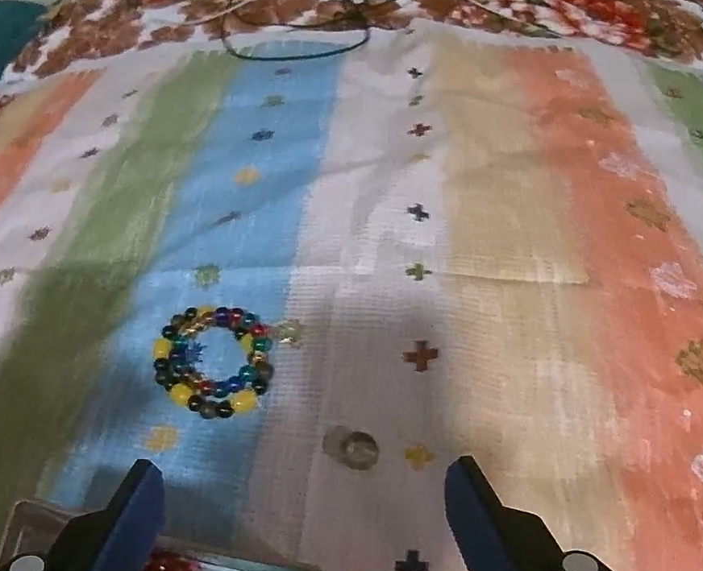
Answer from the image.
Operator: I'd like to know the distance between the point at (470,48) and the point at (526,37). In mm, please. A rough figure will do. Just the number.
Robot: 104
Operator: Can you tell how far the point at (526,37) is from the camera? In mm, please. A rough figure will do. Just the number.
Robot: 566
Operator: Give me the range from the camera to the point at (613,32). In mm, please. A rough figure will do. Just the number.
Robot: 573
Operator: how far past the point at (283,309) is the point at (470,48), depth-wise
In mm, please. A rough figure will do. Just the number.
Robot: 229
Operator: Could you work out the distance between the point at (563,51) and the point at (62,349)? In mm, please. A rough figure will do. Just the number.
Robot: 621
